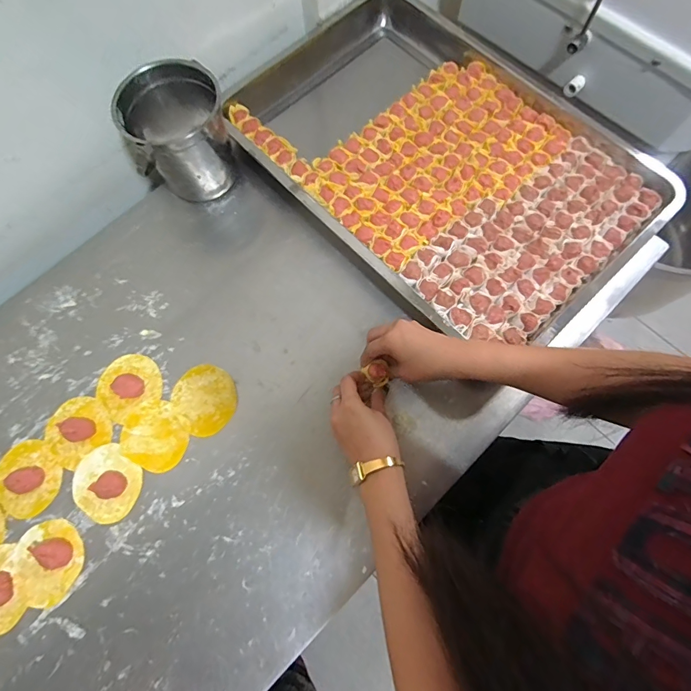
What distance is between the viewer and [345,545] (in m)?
0.47

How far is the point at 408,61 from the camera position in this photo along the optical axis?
69.5cm

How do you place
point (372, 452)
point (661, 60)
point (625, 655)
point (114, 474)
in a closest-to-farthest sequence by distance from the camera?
point (625, 655)
point (372, 452)
point (114, 474)
point (661, 60)

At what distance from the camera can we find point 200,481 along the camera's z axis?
0.50 metres

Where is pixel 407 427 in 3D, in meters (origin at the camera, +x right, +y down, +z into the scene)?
(0.078, 0.103, 0.513)

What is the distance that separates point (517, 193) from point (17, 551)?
0.78m

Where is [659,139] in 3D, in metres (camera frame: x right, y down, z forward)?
(0.522, -0.342, 0.679)

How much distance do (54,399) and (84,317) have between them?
11.6 cm

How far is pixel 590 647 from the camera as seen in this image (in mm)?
168

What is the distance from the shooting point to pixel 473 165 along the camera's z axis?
0.59m

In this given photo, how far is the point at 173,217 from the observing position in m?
0.61

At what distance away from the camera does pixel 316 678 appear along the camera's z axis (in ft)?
3.65

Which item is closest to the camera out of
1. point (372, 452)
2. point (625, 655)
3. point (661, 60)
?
point (625, 655)

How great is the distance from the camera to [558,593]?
0.19 meters

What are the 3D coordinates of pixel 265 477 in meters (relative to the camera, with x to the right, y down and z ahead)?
(-0.097, 0.161, 0.496)

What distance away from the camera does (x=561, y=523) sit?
235 mm

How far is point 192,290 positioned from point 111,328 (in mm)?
121

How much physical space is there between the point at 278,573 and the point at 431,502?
19.5 cm

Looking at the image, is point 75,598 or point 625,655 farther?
point 75,598

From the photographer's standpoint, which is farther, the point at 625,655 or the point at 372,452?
the point at 372,452

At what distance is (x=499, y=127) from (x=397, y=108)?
15.4cm

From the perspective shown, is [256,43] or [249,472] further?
[256,43]

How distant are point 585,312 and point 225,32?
651mm
